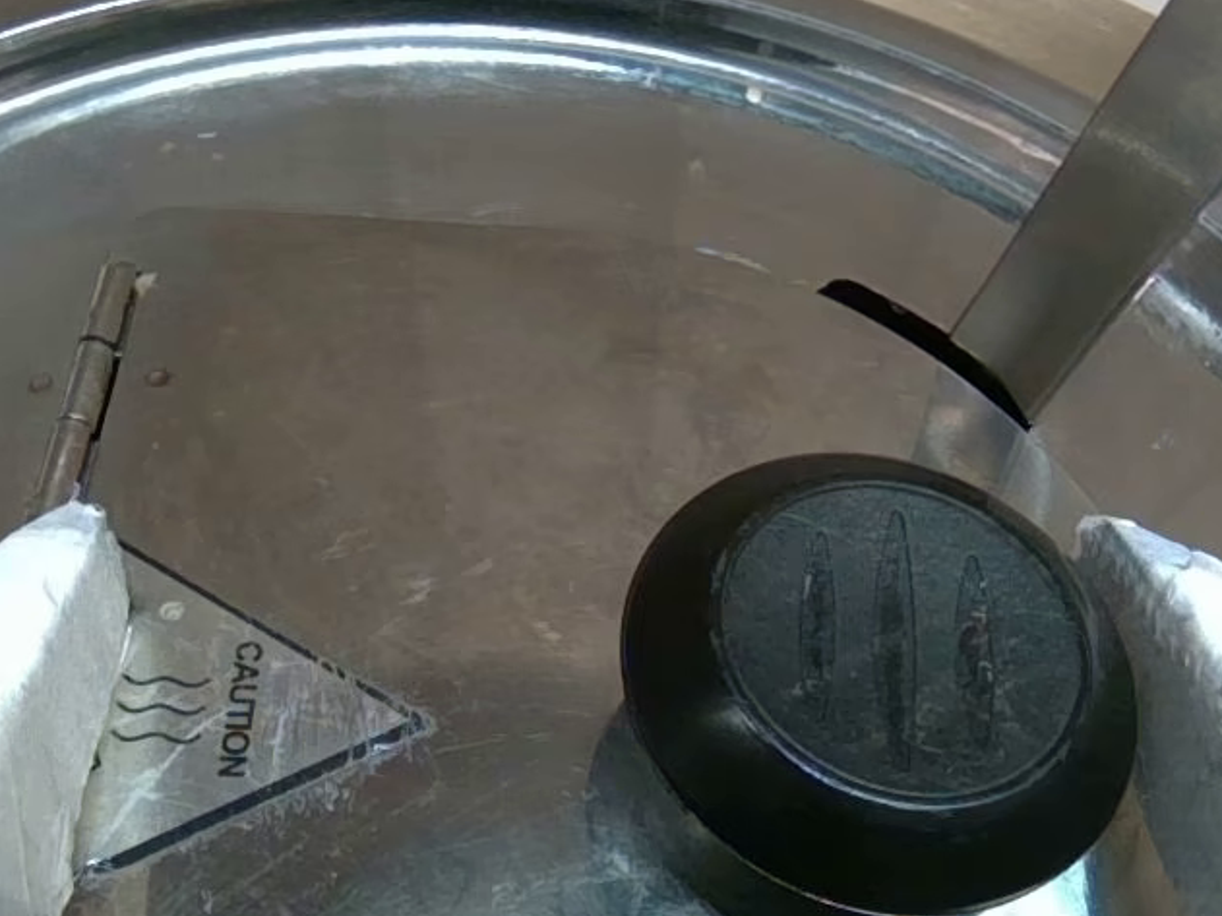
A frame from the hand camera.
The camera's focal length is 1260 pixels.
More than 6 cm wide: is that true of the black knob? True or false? False.
